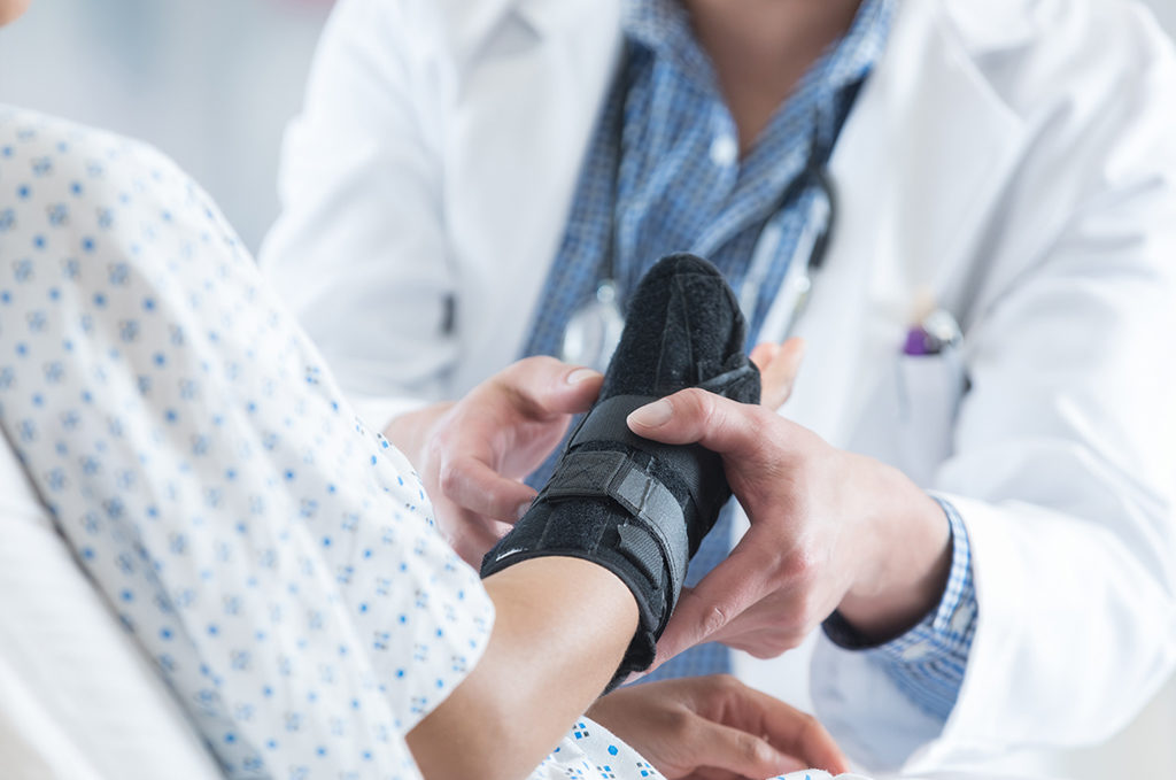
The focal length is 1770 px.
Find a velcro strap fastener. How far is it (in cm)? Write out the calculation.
Pixel: (635, 502)
Opposite edges: (571, 452), (687, 562)
Size in pixels = √((687 - 571)² + (562 - 452)²) = 160 px
Real size ≈ 6.3 cm
Depth = focal length · real size / size in pixels = 1770 · 6.3 / 160 = 69.7 cm
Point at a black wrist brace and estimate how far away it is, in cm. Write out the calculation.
Pixel: (634, 471)
Opposite edges: (613, 682), (704, 262)
Size in pixels = √((704 - 613)² + (682 - 262)²) = 430 px
Real size ≈ 17.7 cm
Depth = focal length · real size / size in pixels = 1770 · 17.7 / 430 = 72.9 cm
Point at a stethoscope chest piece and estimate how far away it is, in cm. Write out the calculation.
Pixel: (594, 330)
Opposite edges: (579, 364), (614, 283)
Size in pixels = √((614 - 579)² + (364 - 283)²) = 88 px
Real size ≈ 5.5 cm
Depth = focal length · real size / size in pixels = 1770 · 5.5 / 88 = 110.6 cm
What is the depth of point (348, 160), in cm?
118.0
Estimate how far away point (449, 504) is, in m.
0.84
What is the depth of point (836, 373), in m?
1.06
